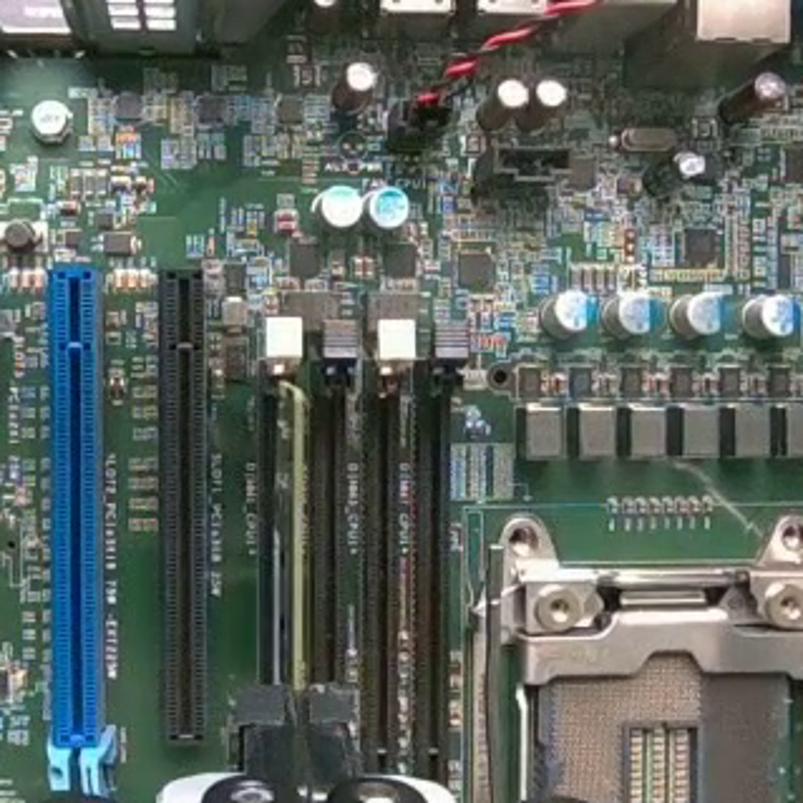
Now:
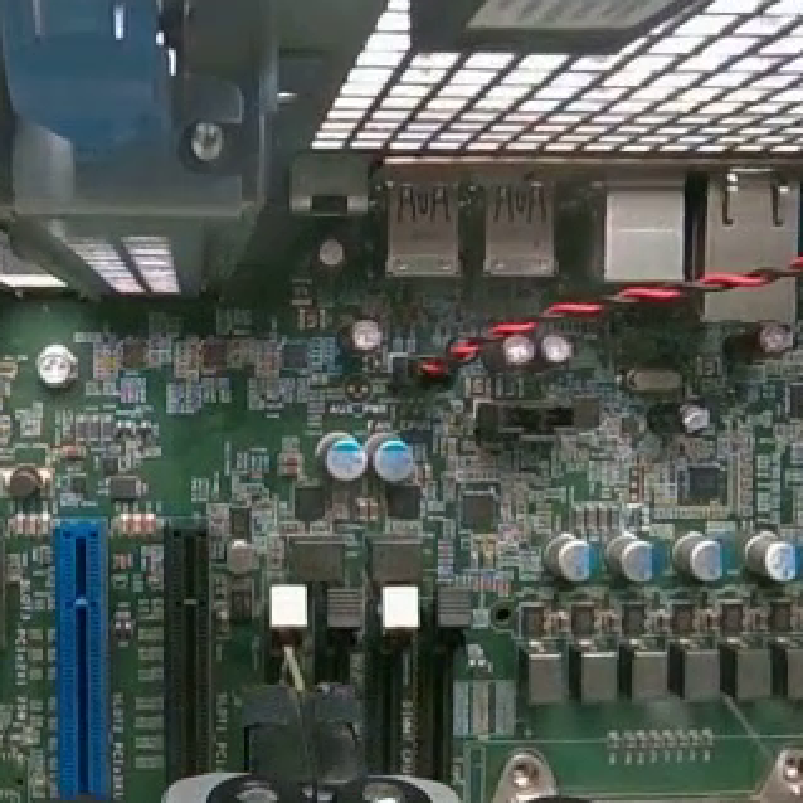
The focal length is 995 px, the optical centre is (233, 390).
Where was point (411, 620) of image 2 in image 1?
[408, 352]
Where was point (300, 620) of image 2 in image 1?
[296, 351]
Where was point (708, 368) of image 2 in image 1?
[704, 130]
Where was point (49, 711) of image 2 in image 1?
[41, 470]
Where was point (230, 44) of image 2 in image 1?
out of view
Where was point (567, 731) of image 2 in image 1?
[566, 494]
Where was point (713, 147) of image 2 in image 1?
out of view
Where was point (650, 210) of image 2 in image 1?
out of view
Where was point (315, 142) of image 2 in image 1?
out of view
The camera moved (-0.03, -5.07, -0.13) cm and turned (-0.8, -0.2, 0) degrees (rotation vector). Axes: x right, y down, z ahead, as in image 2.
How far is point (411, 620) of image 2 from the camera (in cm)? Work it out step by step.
Match in image 1: (408, 352)
Lens distortion: small
With the camera's turn undone = (408, 352) rotated by (0.8, 0.2, 0) degrees = (412, 338)
Shift in y = 338 - 620 = -282 px
Pixels from centre = 338 - 390 = -52 px
Depth = (focal length * move down - pixels from centre * move ahead) / shift = (995 * (-5.07) - (-52) * (-0.13)) / (-282) = (-5044.65 - 6.76) / (-282) = -5051.41 / (-282) = 17.9 cm
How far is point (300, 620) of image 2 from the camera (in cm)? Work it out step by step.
Match in image 1: (296, 351)
Lens distortion: small
With the camera's turn undone = (296, 351) rotated by (0.8, 0.2, 0) degrees = (300, 337)
Shift in y = 337 - 620 = -283 px
Pixels from centre = 337 - 390 = -53 px
Depth = (focal length * move down - pixels from centre * move ahead) / shift = (995 * (-5.07) - (-53) * (-0.13)) / (-283) = (-5044.65 - 6.89) / (-283) = -5051.54 / (-283) = 17.8 cm
